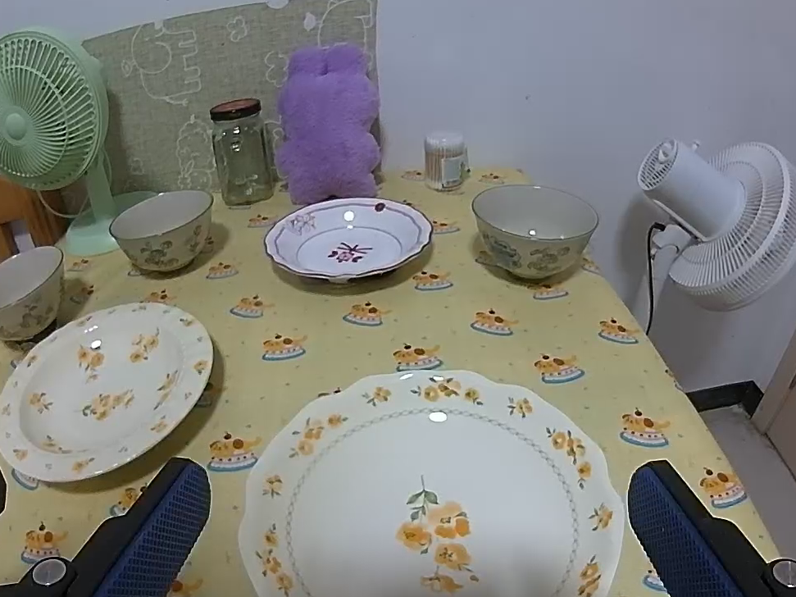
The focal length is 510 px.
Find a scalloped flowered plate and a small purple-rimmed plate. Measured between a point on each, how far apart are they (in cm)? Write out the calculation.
Scalloped flowered plate: pixel (434, 524), depth: about 28.3 cm
Small purple-rimmed plate: pixel (347, 247), depth: about 55.1 cm
Gap in the image plane: about 21.9 cm
Depth gap = 55.1 - 28.3 = 26.8 cm
Straight-line distance = sqrt(gap in the image plane^2 + depth gap^2) = sqrt(21.9^2 + 26.8^2) = 34.6 cm
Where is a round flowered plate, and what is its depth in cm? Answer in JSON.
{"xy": [103, 389], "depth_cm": 37.3}
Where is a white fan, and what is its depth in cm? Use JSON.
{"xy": [725, 225], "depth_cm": 64.6}
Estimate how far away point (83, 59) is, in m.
0.415
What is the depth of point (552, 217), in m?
0.520
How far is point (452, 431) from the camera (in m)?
0.333
